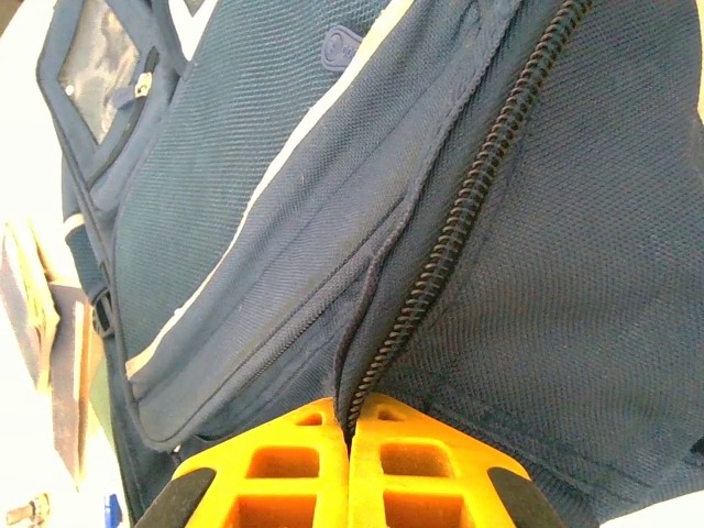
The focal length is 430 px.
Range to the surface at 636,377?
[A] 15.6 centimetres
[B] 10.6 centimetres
B
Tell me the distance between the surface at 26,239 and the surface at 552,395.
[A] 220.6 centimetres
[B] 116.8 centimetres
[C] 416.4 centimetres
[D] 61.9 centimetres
D
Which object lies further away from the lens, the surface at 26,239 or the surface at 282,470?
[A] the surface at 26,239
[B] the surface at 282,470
A
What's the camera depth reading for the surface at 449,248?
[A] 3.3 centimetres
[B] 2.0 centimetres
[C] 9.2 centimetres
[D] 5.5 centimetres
C
